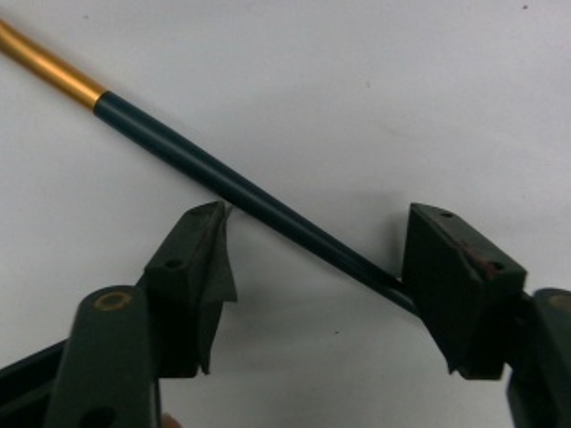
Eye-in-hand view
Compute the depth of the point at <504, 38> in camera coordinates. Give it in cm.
10.3 centimetres
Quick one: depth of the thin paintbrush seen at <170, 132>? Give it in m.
0.098 metres
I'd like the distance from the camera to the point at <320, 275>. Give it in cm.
10.6 centimetres
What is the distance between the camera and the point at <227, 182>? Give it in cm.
10.0 centimetres
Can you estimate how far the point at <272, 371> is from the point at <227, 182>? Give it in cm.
5.4 centimetres
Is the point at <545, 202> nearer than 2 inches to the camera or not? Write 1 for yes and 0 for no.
0
